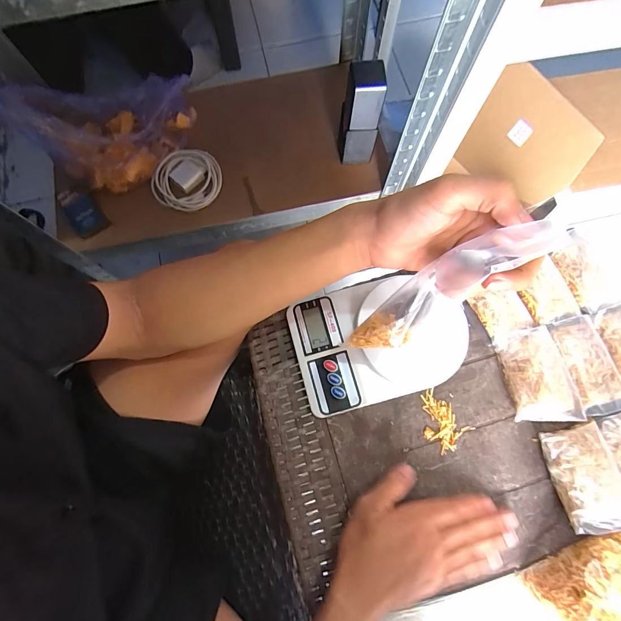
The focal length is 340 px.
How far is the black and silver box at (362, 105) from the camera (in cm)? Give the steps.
Edges: (372, 59), (352, 164)
Physical span: about 17.1 cm
Apparent span = sqrt((372 - 352)^2 + (164 - 59)^2) = 107 px
Distance = focal length * physical span / apparent span = 340 * 17.1 / 107 = 54.3 cm
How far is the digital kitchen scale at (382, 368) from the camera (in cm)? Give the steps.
Edges: (297, 362), (466, 315)
Physical span: about 18.9 cm
Apparent span = sqrt((466 - 297)^2 + (362 - 315)^2) = 175 px
Distance = focal length * physical span / apparent span = 340 * 18.9 / 175 = 36.7 cm
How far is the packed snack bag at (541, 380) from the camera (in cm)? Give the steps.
Edges: (525, 329), (552, 421)
Physical span: about 10.4 cm
Apparent span = sqrt((552 - 525)^2 + (421 - 329)^2) = 96 px
Distance = focal length * physical span / apparent span = 340 * 10.4 / 96 = 36.8 cm
